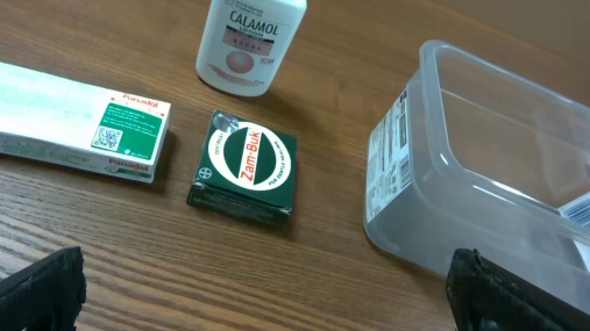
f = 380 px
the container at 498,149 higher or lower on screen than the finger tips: Higher
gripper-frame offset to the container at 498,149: 19.5 cm right / 7.9 cm down / 20.9 cm forward
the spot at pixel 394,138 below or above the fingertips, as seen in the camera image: Above
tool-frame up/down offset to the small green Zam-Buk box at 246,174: 5.2 cm down
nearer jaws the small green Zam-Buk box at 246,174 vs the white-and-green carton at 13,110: The small green Zam-Buk box
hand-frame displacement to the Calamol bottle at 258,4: 0.6 cm left / 4.1 cm up / 18.5 cm forward
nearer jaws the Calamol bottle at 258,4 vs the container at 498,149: The Calamol bottle
